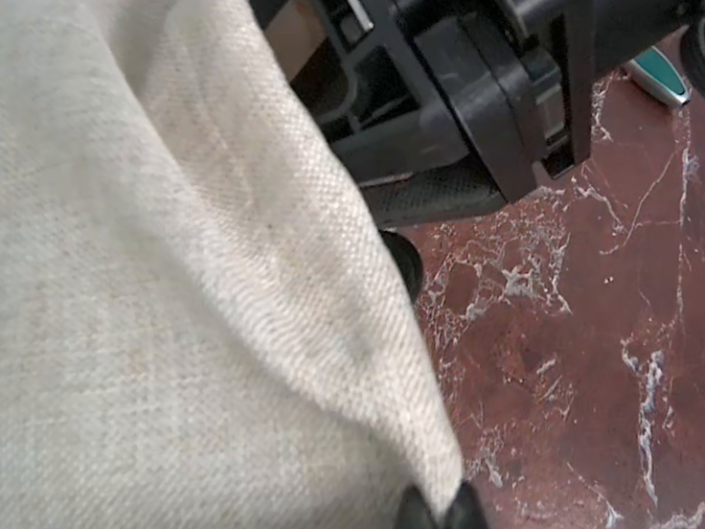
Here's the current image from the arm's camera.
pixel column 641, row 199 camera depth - 12.1 in
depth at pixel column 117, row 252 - 4.5 in
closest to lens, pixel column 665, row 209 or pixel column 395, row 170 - pixel column 395, row 170
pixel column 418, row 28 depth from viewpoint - 4.4 in
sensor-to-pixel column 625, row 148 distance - 12.4 in
